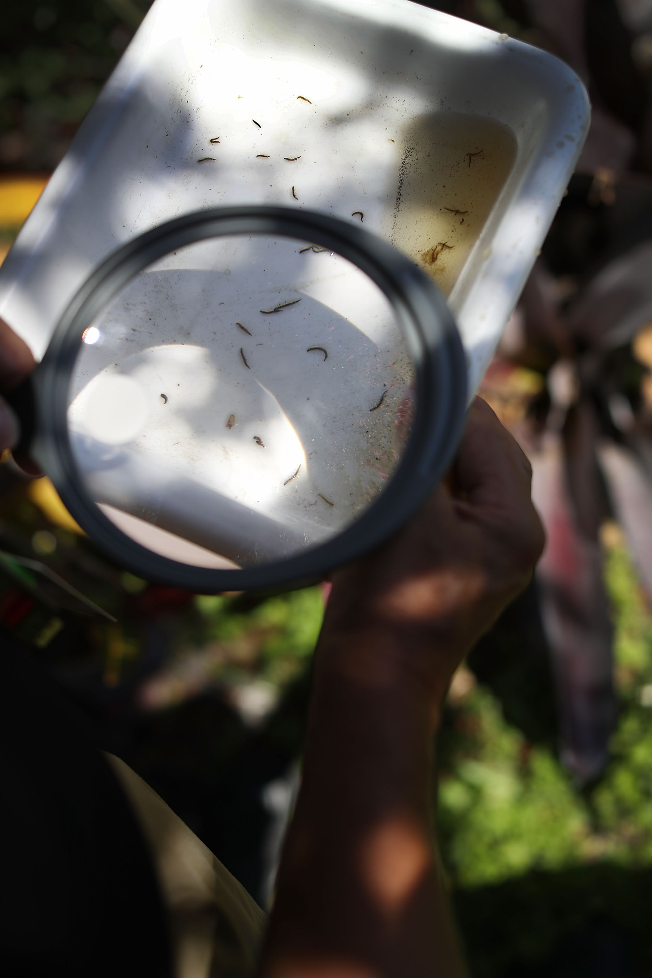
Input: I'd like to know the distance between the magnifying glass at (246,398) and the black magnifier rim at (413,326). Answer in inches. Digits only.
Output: 2.1
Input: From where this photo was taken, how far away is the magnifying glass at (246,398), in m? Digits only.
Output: 0.216
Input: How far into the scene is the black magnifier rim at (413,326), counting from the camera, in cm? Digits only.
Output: 18.6
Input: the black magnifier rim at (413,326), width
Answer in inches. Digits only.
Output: 3.9
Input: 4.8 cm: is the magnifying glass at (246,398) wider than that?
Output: Yes.
